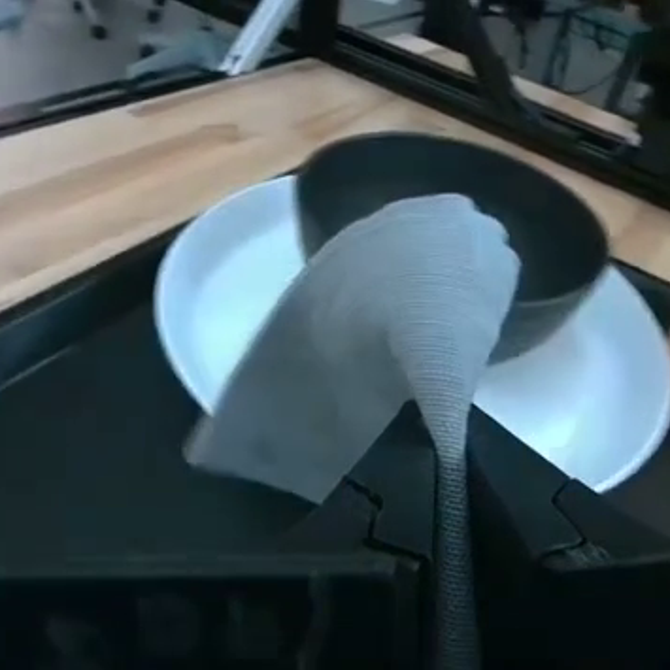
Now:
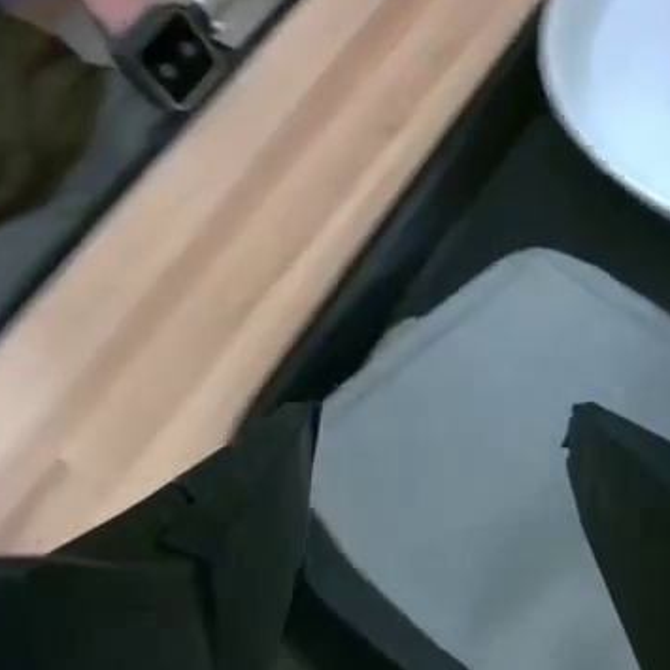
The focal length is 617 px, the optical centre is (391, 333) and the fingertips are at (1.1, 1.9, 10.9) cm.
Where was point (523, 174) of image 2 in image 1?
[113, 346]
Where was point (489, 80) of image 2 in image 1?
[114, 261]
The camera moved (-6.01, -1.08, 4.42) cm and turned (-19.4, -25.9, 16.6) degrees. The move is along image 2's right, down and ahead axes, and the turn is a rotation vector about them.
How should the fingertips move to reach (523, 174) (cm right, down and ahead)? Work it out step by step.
In image 1: (113, 346)
Lens distortion: small
With the camera's turn undone = (113, 346) rotated by (19.4, 25.9, -16.6) degrees = (388, 175)
Shift in x = 388 - 523 = -135 px
Pixels from centre = 388 - 391 = -3 px
Depth = (focal length * move right - pixels from centre * move ahead) / shift = (617 * (-6.01) - (-3) * 4.42) / (-135) = (-3708.17 - (-13.26)) / (-135) = -3694.91 / (-135) = 27.4 cm
Right of the camera = (x - centre x) * depth / focal length = (523 - 391) * 27.4 / 617 = 5.9 cm
Down from the camera = (y - centre y) * depth / focal length = (174 - 333) * 27.4 / 617 = -7.1 cm
From the fingertips = (right, down, depth) - fingertips = (5.9, -7.1, 27.4) - (1.1, 1.9, 10.9) = (4.8, -9.0, 16.5) cm
Would the fingertips close on that exact spot? no
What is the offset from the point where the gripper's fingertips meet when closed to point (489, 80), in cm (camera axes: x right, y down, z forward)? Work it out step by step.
In image 1: (114, 261)
Lens distortion: small
With the camera's turn undone = (114, 261) rotated by (19.4, 25.9, -16.6) degrees = (360, 95)
Shift in x = 360 - 489 = -129 px
Pixels from centre = 360 - 391 = -31 px
Depth = (focal length * move right - pixels from centre * move ahead) / shift = (617 * (-6.01) - (-31) * 4.42) / (-129) = (-3708.17 - (-137.02)) / (-129) = -3571.15 / (-129) = 27.7 cm
Right of the camera = (x - centre x) * depth / focal length = (489 - 391) * 27.7 / 617 = 4.4 cm
Down from the camera = (y - centre y) * depth / focal length = (80 - 333) * 27.7 / 617 = -11.4 cm
From the fingertips = (right, down, depth) - fingertips = (4.4, -11.4, 27.7) - (1.1, 1.9, 10.9) = (3.3, -13.3, 16.8) cm
Would the fingertips close on that exact spot? no
